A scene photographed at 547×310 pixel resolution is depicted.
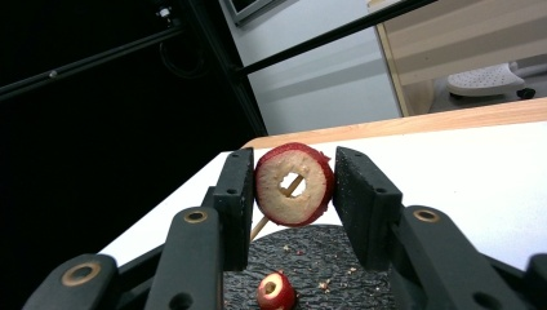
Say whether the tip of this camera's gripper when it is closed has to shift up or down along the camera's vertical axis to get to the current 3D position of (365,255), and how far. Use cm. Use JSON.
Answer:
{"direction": "down", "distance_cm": 2.2}

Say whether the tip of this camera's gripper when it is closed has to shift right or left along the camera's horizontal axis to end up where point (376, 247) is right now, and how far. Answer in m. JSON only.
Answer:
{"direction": "right", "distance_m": 0.020}

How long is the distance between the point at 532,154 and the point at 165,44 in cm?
147.4

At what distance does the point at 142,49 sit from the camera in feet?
4.247

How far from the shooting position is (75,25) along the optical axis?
109.3cm

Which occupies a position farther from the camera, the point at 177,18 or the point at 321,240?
the point at 177,18

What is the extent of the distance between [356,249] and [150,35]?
59.04 inches

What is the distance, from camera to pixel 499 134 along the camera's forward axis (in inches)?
11.29

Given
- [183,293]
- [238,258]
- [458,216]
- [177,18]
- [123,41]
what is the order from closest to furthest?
1. [183,293]
2. [238,258]
3. [458,216]
4. [123,41]
5. [177,18]

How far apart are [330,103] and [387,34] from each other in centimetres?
45.8

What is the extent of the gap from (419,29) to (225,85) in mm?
983

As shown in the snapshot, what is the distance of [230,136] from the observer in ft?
5.455

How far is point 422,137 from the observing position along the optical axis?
34.6cm

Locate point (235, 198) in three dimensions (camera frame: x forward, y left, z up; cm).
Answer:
(7.4, 1.0, -1.2)

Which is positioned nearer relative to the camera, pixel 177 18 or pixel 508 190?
pixel 508 190

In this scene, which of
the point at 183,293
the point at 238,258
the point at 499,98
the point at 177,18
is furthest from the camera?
the point at 499,98

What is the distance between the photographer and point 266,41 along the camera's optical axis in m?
1.566

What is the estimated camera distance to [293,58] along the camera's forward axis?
159.3cm

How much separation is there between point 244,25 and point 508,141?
153.9 cm

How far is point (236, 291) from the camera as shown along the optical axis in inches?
9.39

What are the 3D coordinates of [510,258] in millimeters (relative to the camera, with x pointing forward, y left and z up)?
(178, -152, -67)

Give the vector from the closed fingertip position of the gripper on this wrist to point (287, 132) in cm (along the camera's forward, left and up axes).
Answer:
(174.2, -8.5, 15.3)

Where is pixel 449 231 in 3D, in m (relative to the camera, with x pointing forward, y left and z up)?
(0.063, -0.040, -0.017)

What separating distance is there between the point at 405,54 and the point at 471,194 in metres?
1.313

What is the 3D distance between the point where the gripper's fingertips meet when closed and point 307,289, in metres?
0.140

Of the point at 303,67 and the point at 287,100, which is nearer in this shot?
the point at 303,67

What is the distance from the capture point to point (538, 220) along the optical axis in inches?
7.54
